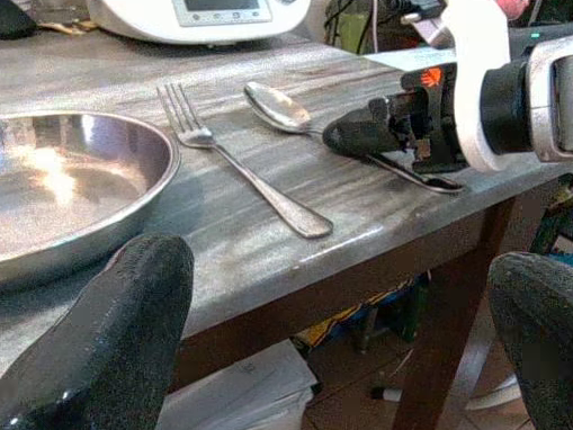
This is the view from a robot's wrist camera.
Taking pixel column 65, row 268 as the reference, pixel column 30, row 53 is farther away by 13.9 inches.
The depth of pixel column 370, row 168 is 12.0 inches.
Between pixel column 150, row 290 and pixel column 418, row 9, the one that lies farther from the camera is pixel column 418, row 9.
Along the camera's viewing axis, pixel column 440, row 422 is 21.7 inches out.
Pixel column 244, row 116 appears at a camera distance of 15.2 inches.
